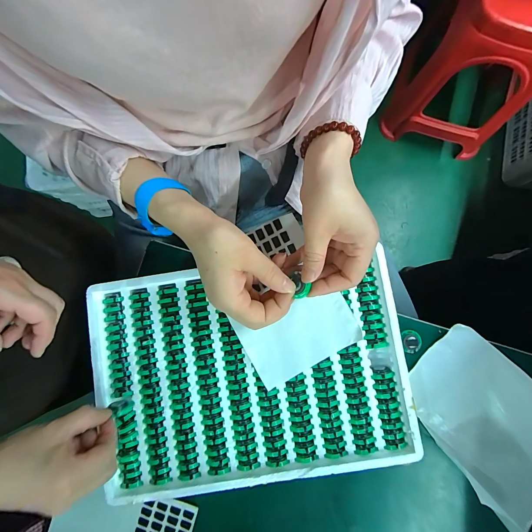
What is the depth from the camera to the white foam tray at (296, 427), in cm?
33.8
